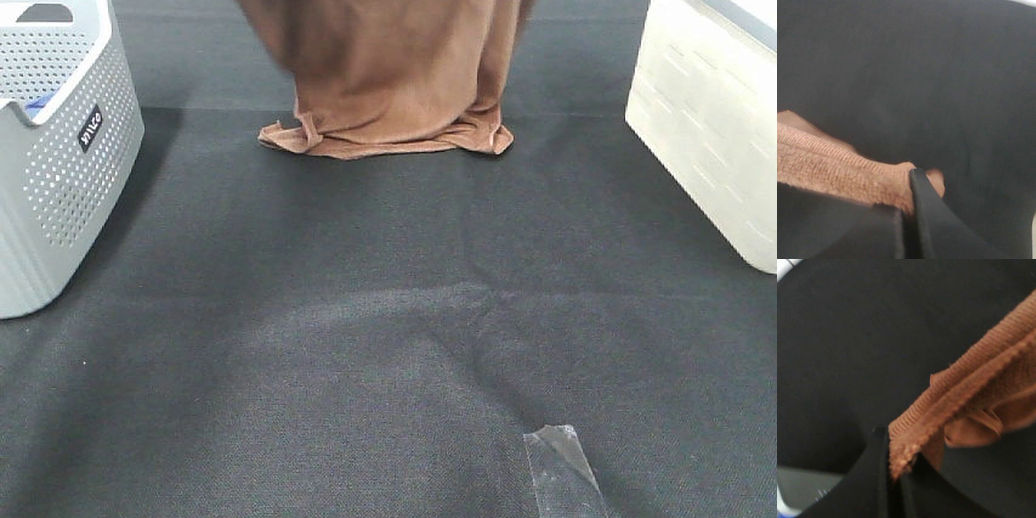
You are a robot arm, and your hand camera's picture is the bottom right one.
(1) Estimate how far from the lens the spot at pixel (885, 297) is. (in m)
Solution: That's 0.487 meters.
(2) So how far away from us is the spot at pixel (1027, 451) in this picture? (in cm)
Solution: Somewhere near 36.1 centimeters.
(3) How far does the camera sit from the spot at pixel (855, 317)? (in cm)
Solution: It's about 49.7 centimeters away.
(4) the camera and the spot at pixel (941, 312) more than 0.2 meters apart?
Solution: yes
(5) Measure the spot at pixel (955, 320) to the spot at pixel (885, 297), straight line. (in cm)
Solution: Looks like 14.5 centimeters.
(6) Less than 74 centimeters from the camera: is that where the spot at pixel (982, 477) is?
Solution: yes
